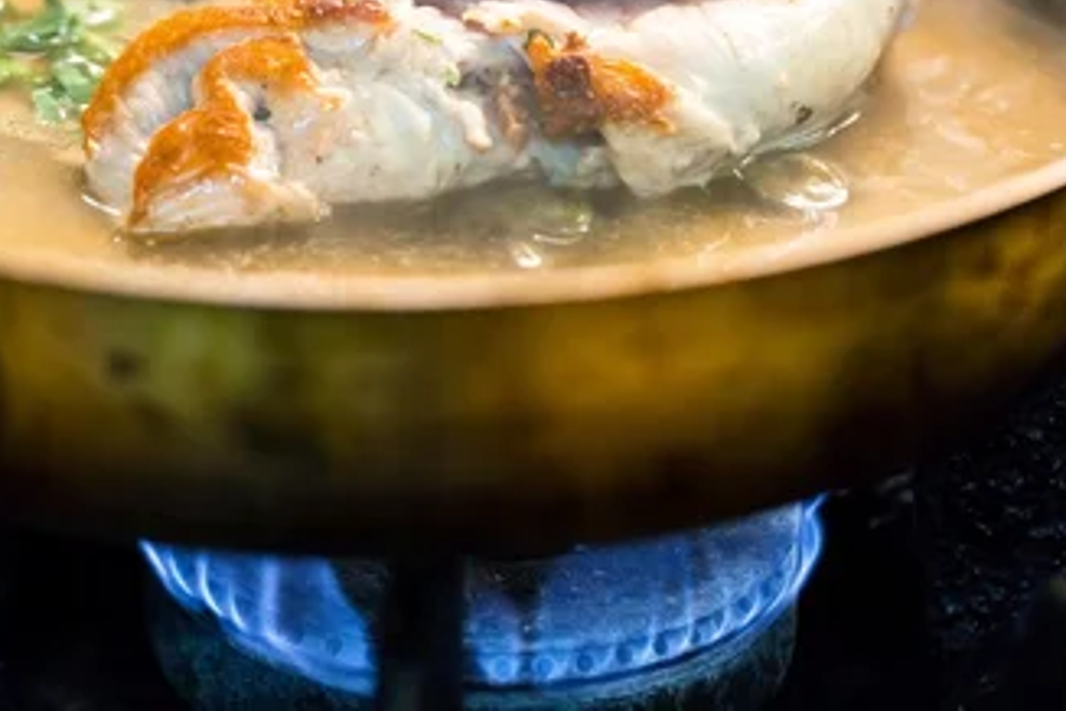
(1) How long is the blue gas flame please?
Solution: ~9 centimeters
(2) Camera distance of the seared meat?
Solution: ~50 centimeters
